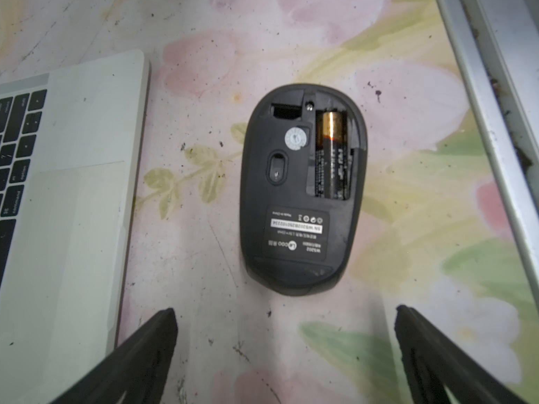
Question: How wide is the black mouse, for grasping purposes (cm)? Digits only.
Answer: 5.6

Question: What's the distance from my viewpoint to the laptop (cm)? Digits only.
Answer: 18.0

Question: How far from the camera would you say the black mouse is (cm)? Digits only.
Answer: 10.9

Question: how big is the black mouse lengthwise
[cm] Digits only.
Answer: 9.5

